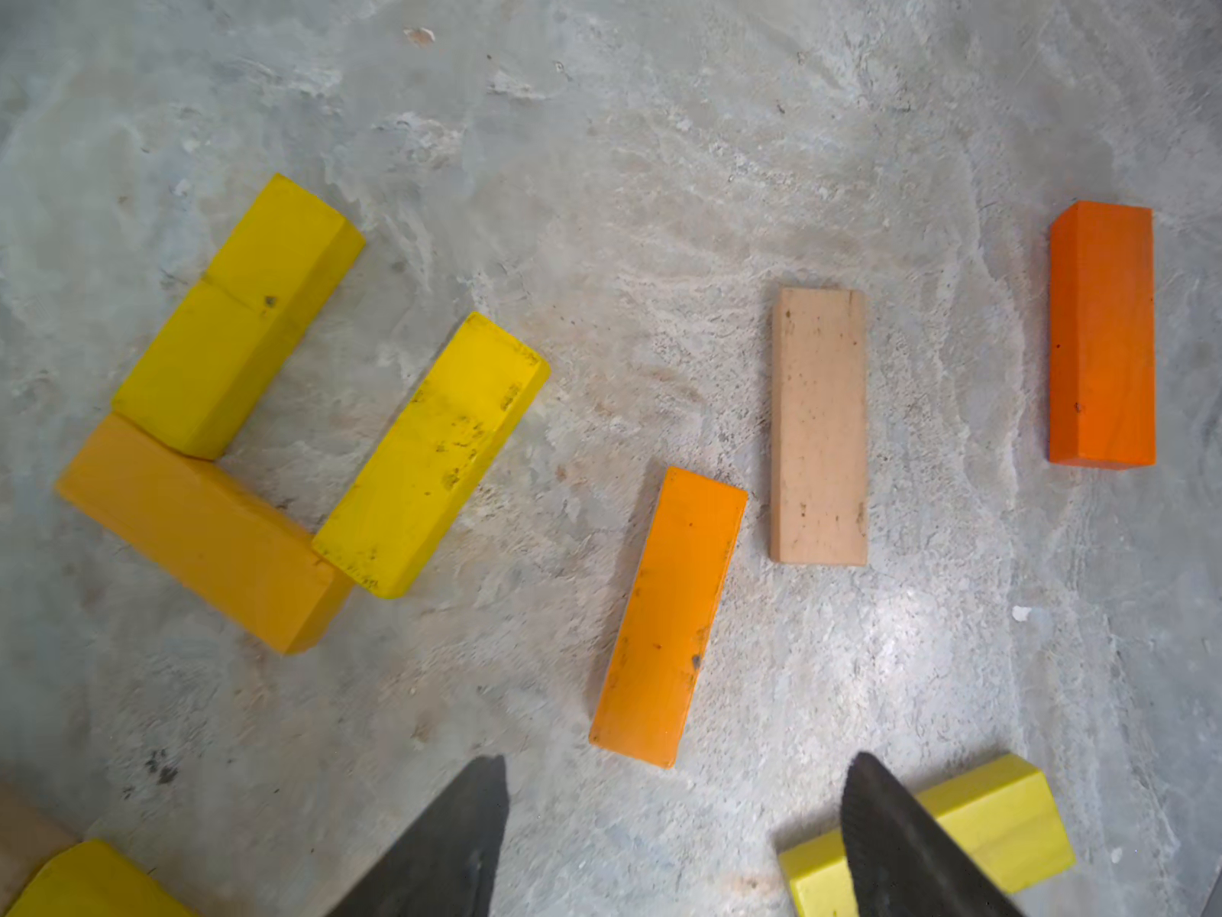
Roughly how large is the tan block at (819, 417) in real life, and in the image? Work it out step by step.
Real span ≈ 8.7 cm
Edge pixels: (819, 564), (820, 288)
Span in the image = sqrt((820 - 819)^2 + (564 - 288)^2) = 276 px
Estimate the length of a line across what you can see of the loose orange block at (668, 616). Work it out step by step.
Real span ≈ 2.7 cm
Edge pixels: (628, 605), (710, 629)
Span in the image = sqrt((710 - 628)^2 + (629 - 605)^2) = 85 px
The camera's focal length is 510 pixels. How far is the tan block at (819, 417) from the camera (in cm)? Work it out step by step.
Distance = focal length * real span / span in the image = 510 * 8.7 / 276 = 16.1 cm
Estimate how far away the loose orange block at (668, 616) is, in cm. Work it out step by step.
Distance = focal length * real span / span in the image = 510 * 2.7 / 85 = 16.2 cm
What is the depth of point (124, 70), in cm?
18.3
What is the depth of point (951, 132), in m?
0.198
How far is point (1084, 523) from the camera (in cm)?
18.7
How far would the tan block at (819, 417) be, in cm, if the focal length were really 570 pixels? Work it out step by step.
Distance = focal length * real span / span in the image = 570 * 8.7 / 276 = 18.0 cm
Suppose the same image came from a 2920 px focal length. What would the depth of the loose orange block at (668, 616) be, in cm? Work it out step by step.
Distance = focal length * real span / span in the image = 2920 * 2.7 / 85 = 92.8 cm
